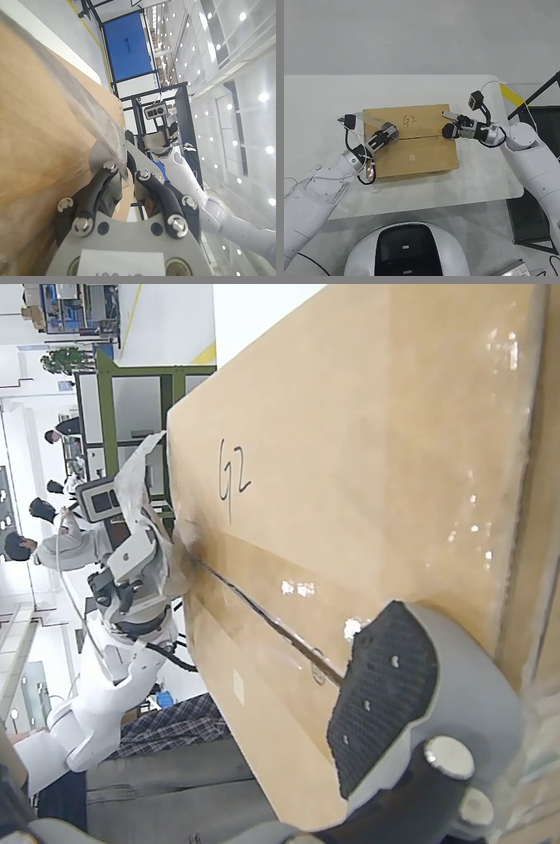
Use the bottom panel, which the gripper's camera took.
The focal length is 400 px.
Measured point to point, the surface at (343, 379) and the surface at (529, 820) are 13 cm apart.
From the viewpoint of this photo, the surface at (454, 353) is 9 cm away.
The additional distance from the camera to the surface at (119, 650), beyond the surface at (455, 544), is 28 cm.
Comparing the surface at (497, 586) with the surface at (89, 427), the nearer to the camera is the surface at (497, 586).
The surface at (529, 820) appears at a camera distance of 11 cm.
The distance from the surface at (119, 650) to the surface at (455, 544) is 35 cm.
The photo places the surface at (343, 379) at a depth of 12 cm.
